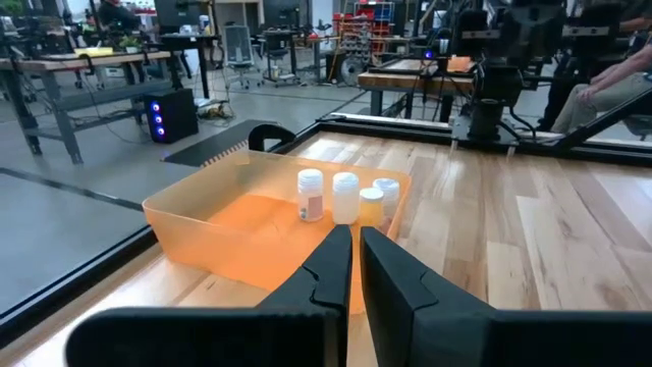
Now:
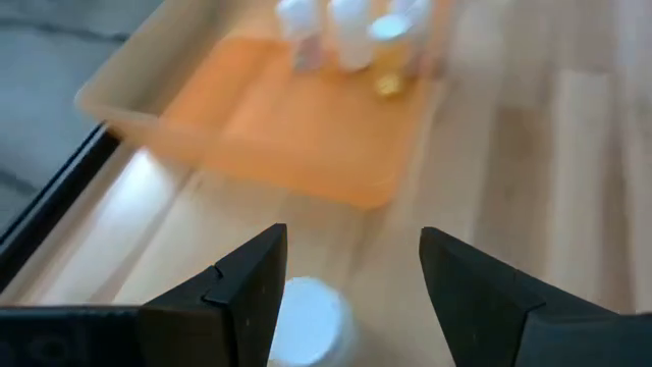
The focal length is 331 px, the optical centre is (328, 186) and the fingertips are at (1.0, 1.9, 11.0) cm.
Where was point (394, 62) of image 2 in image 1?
[374, 219]
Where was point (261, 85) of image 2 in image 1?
[274, 223]
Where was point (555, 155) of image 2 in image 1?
[489, 291]
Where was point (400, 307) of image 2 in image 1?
out of view
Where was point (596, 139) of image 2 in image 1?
[516, 283]
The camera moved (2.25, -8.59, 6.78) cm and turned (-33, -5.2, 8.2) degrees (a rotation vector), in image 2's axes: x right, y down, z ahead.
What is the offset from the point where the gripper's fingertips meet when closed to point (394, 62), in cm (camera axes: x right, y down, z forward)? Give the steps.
In image 1: (374, 219)
Lens distortion: small
With the camera's turn undone = (374, 219) rotated by (33, 5.2, -8.2) degrees = (403, 3)
Parallax in y = 3 − 62 = -59 px
Pixels from centre = 3 − 186 = -183 px
Depth = (focal length × move down − pixels from centre × move ahead) / parallax = (331 × (-8.59) − (-183) × 6.78) / (-59) = (-2843.29 − (-1240.74)) / (-59) = -1602.55 / (-59) = 27.2 cm
Right of the camera = (x − centre x) × depth / focal length = (394 − 328) × 27.2 / 331 = 5.4 cm
Down from the camera = (y − centre y) × depth / focal length = (62 − 186) × 27.2 / 331 = -10.2 cm
From the fingertips = (right, down, depth) − fingertips = (5.4, -10.2, 27.2) − (1.0, 1.9, 11.0) = (4.4, -12.1, 16.2) cm
Between the fingers? no
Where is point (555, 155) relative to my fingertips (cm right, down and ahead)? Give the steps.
In image 1: (489, 291)
Lens distortion: small
With the camera's turn undone = (489, 291) rotated by (33, 5.2, -8.2) degrees = (530, 67)
Parallax in y = 67 − 155 = -88 px
Pixels from centre = 67 − 186 = -119 px
Depth = (focal length × move down − pixels from centre × move ahead) / parallax = (331 × (-8.59) − (-119) × 6.78) / (-88) = (-2843.29 − (-806.82)) / (-88) = -2036.47 / (-88) = 23.1 cm
Right of the camera ≈ 16.1 cm
Down from the camera ≈ -2.2 cm
From the fingertips = (right, down, depth) − fingertips = (16.1, -2.2, 23.1) − (1.0, 1.9, 11.0) = (15.1, -4.1, 12.1) cm
Between the fingers? no
